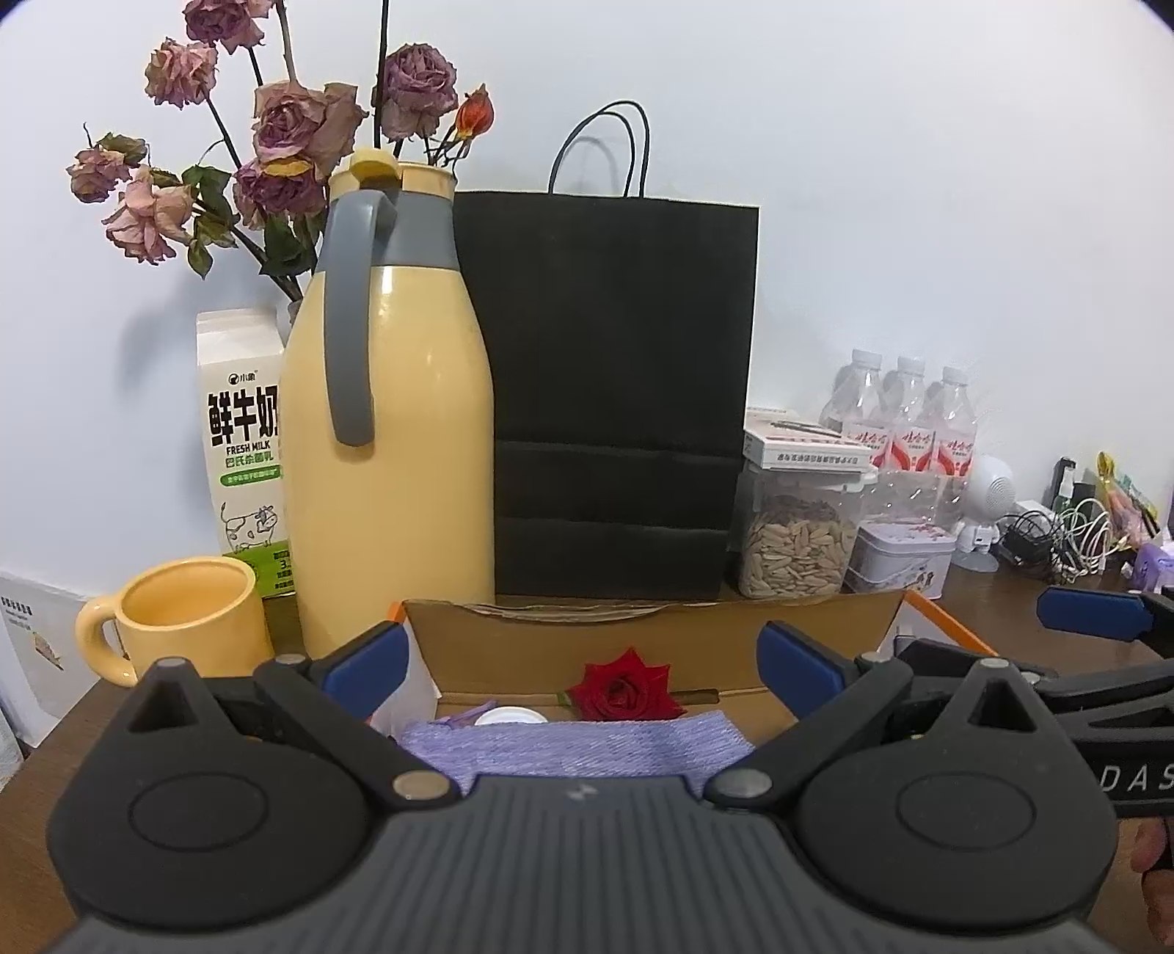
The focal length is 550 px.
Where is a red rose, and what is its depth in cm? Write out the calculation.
Pixel: (623, 690)
Opposite edges: (574, 685), (668, 683)
Size in pixels = √((668 − 574)² + (685 − 683)²) = 94 px
Real size ≈ 5.3 cm
Depth = focal length × real size ÷ size in pixels = 550 × 5.3 ÷ 94 = 31.0 cm
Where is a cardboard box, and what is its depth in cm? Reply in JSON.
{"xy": [652, 632], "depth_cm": 30.3}
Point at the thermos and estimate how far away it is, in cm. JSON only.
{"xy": [387, 412], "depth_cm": 26.7}
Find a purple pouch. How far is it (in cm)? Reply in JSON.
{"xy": [580, 745], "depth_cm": 20.3}
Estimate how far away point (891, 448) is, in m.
0.503
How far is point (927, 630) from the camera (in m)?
0.294
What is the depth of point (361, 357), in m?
0.230
